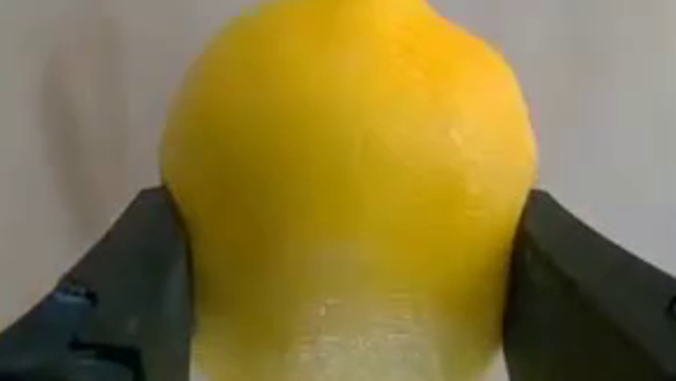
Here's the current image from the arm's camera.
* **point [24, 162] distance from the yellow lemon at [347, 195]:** 0.119 metres
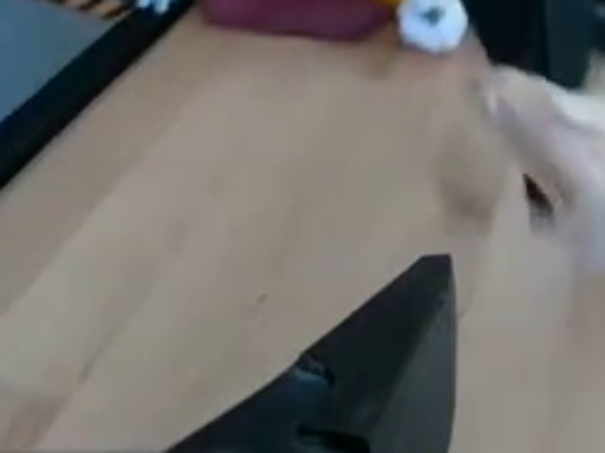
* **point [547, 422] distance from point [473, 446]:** 0.036 metres
